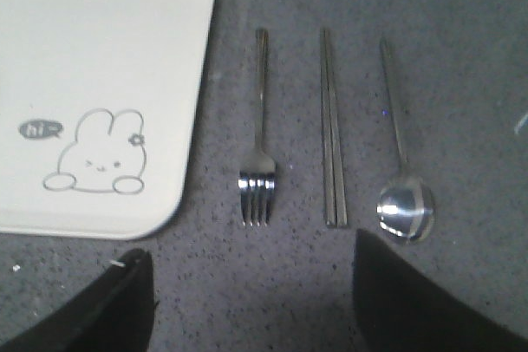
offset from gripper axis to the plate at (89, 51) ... 13.5 cm left, 3.0 cm up
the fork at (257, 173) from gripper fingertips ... 18.0 cm
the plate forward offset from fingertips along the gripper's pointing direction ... 26.4 cm
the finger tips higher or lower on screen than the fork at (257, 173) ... lower
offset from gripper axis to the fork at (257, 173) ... 0.2 cm right, 4.2 cm down
